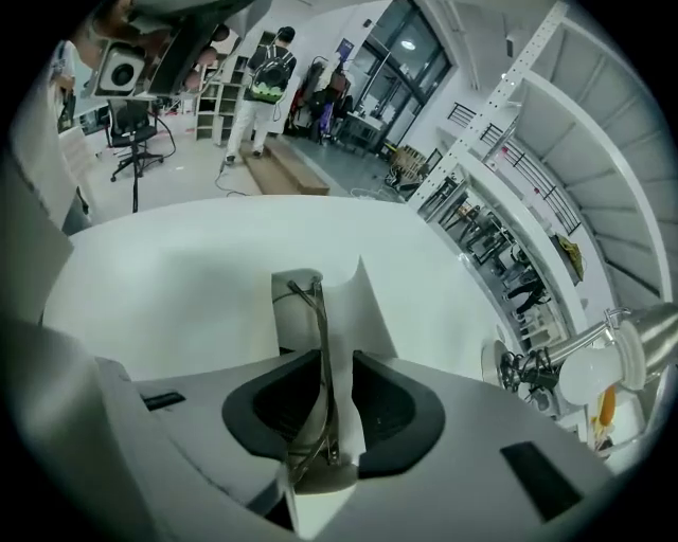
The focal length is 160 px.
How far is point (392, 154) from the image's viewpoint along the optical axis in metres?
4.148

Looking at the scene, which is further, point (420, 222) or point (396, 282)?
point (420, 222)

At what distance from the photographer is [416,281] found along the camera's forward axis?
0.265 meters

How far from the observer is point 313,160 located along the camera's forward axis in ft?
6.273

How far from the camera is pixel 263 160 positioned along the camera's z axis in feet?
5.515

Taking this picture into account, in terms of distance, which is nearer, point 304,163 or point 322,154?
point 304,163

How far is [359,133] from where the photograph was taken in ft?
9.721

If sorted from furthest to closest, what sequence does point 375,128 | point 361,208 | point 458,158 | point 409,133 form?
point 409,133 > point 375,128 > point 458,158 > point 361,208

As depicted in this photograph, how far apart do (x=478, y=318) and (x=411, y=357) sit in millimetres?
274

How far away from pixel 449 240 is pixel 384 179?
225.6 cm

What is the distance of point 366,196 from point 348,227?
1763 millimetres

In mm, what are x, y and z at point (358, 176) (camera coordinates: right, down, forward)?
(281, -1398, 2167)

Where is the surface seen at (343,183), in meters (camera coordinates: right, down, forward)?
(0.049, -1.039, 1.778)

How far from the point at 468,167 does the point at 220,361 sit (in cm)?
68.7

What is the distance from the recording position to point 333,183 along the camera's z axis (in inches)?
66.43

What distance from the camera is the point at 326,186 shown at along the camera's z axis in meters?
1.542

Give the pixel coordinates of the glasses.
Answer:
(321, 340)

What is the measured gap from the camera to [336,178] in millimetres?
1800
